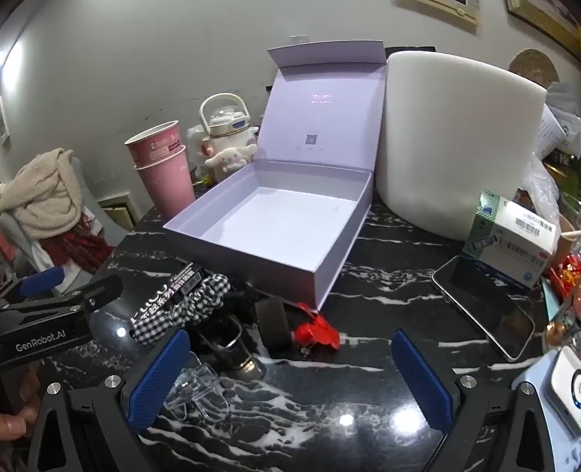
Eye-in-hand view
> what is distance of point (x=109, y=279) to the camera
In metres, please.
0.138 m
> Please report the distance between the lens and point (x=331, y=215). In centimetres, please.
36.7 cm
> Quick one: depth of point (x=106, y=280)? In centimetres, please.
13.5 cm
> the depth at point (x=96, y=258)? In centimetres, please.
73.3 cm
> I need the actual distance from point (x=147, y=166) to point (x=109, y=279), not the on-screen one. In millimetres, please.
216 mm
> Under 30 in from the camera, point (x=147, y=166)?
yes
